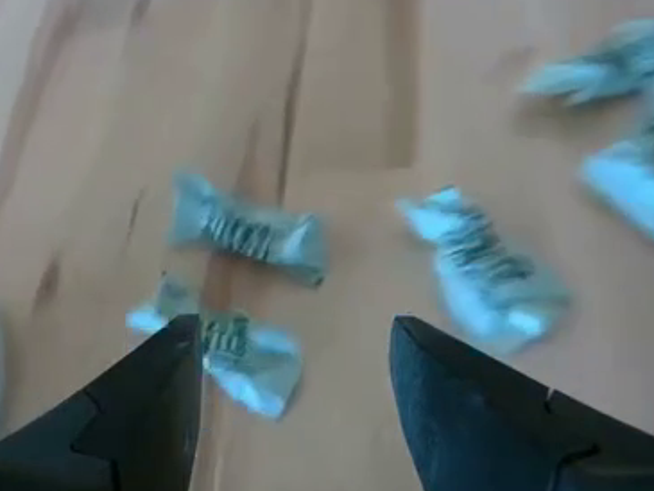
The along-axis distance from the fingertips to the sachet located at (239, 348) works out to 5.0 cm.
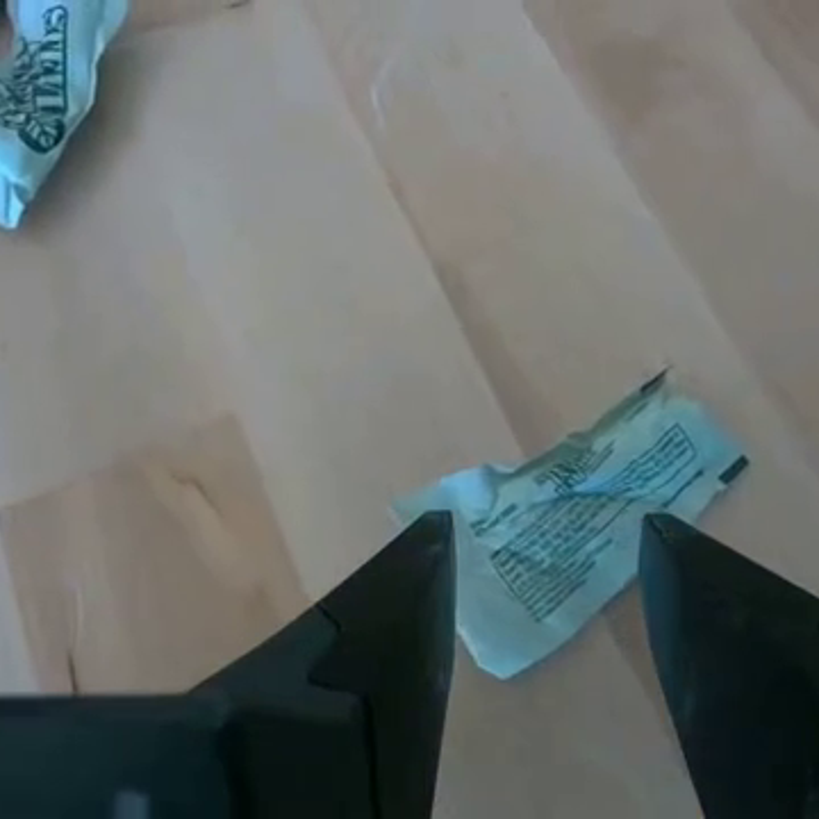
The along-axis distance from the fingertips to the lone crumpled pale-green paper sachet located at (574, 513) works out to 1.6 cm.
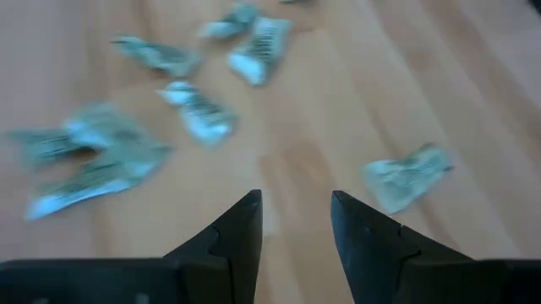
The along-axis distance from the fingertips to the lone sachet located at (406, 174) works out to 6.7 cm.
